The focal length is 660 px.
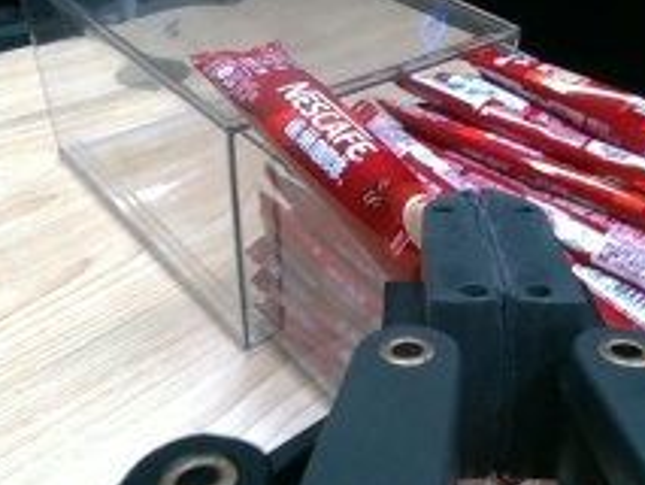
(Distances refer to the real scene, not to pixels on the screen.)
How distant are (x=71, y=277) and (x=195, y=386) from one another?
0.088 meters

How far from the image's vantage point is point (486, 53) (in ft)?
0.906

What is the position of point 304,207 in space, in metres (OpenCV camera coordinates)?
(-0.005, -0.012, 0.224)

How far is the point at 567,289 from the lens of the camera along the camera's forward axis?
0.265ft

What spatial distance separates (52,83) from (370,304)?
0.221 meters

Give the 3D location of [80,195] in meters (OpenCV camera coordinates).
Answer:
(-0.126, -0.025, 0.365)

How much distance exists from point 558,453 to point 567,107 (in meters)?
0.195

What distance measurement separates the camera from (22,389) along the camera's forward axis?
272mm

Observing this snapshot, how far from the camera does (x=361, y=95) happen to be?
250mm

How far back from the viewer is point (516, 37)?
0.943 ft

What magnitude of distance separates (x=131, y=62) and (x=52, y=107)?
0.124 meters

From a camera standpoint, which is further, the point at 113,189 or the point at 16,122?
the point at 16,122

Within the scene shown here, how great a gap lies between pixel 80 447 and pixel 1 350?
0.061 m

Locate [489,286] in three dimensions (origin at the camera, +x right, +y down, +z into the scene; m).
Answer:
(0.021, 0.006, 0.082)

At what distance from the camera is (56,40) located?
31.4 centimetres

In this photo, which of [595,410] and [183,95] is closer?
[595,410]

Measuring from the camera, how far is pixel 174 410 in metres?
0.265

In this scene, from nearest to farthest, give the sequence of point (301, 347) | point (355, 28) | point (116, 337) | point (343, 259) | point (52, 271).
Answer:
point (343, 259)
point (301, 347)
point (116, 337)
point (52, 271)
point (355, 28)

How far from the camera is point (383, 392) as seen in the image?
66 millimetres

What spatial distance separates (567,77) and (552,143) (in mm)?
43

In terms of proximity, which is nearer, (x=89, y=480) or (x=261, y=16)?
(x=89, y=480)

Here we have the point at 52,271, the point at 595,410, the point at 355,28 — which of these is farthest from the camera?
the point at 355,28

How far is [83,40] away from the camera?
0.943 feet
